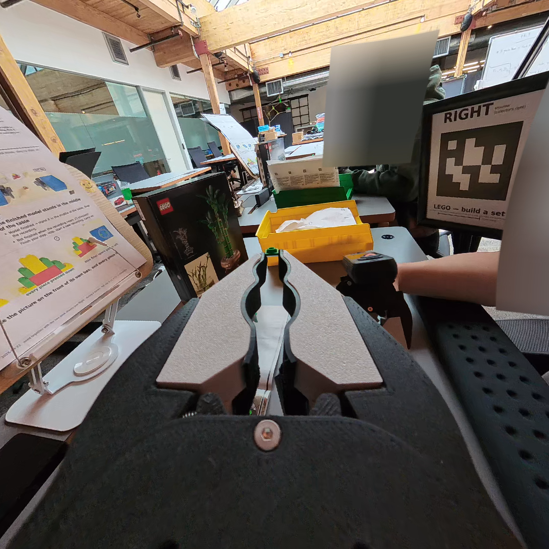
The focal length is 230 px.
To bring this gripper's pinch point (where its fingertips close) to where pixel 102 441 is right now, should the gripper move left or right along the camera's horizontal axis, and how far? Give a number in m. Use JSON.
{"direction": "left", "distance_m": 0.039}

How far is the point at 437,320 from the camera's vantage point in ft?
1.229

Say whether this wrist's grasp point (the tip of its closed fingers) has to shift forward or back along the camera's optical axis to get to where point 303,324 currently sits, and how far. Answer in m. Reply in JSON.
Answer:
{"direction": "back", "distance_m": 0.070}

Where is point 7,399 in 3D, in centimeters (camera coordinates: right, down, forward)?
(-151.5, 70.6, 130.6)

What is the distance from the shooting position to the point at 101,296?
0.370 meters

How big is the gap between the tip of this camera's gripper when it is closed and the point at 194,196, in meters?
0.377

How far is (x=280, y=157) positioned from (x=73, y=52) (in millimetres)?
5074

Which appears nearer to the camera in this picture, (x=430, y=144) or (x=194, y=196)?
(x=194, y=196)

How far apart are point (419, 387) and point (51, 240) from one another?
471mm

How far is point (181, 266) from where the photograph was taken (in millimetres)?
468

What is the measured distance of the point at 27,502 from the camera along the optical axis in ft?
0.914

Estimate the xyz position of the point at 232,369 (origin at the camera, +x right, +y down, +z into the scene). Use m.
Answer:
(-0.012, 0.028, 0.068)

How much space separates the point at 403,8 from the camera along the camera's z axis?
15.934ft

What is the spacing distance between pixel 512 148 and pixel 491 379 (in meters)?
0.468

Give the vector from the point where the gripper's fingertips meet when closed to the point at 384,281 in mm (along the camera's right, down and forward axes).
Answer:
(113, 22, 84)

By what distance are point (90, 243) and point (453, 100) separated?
78.7 cm

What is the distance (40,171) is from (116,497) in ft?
1.625

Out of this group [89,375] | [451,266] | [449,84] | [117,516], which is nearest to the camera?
[117,516]

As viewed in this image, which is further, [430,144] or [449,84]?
[449,84]

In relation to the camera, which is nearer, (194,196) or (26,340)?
(26,340)

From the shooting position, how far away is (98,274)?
14.86 inches

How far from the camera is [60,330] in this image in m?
0.305

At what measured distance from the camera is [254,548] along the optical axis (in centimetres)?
3.7

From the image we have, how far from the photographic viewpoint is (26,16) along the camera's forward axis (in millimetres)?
3213

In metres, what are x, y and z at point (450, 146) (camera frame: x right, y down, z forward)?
(0.422, -0.305, 0.551)

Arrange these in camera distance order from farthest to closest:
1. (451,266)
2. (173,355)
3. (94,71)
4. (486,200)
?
(94,71) > (486,200) > (451,266) > (173,355)

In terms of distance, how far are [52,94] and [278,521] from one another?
579.5 centimetres
